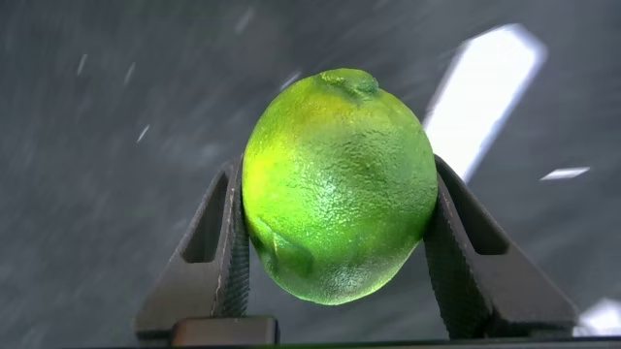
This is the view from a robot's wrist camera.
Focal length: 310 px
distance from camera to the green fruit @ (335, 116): 7.5 cm.
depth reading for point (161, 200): 17.0 cm.
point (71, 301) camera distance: 17.3 cm.
